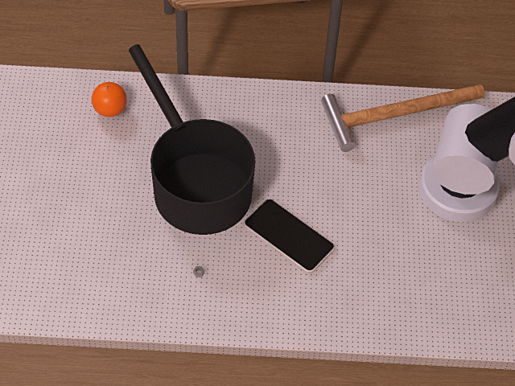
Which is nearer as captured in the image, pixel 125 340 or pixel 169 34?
pixel 125 340

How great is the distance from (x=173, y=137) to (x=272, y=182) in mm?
187

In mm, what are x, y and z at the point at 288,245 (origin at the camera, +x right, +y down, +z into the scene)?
(51, 86, 2056)

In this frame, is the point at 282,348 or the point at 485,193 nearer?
the point at 282,348

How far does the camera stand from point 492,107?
7.359ft

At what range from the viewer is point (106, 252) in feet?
6.716

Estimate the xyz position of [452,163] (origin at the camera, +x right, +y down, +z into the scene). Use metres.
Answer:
(0.309, -0.047, 1.993)

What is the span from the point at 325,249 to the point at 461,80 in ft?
5.008

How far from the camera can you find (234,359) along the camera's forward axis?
9.700 ft

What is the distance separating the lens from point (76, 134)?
7.150 feet

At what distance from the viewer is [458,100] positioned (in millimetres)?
2228

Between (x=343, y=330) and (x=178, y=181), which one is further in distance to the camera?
(x=178, y=181)

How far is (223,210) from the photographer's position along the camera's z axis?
202.2 cm

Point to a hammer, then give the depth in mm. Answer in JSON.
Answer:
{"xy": [390, 111], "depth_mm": 2201}

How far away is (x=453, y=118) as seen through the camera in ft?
6.672

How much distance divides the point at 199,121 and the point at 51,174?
27.2 cm

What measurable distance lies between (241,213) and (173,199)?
0.127 meters

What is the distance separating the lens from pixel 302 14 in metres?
3.572
